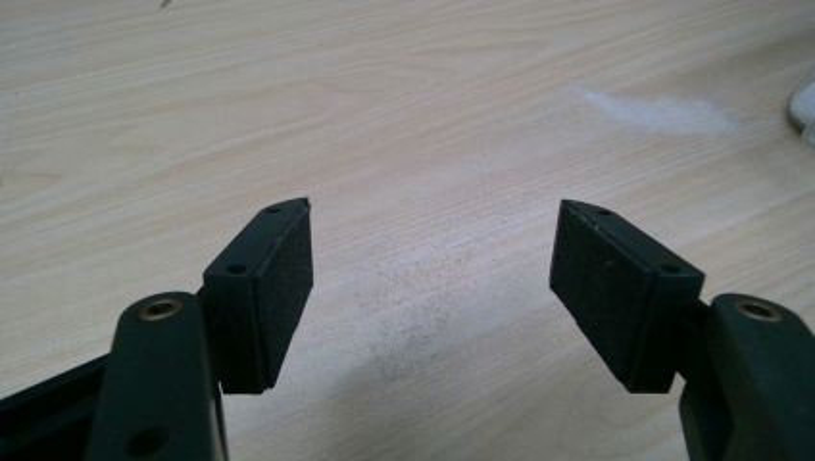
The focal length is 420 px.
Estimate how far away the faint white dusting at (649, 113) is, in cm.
18.3
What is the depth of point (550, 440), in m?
0.113
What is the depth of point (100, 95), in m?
0.210
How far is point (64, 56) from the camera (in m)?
0.232
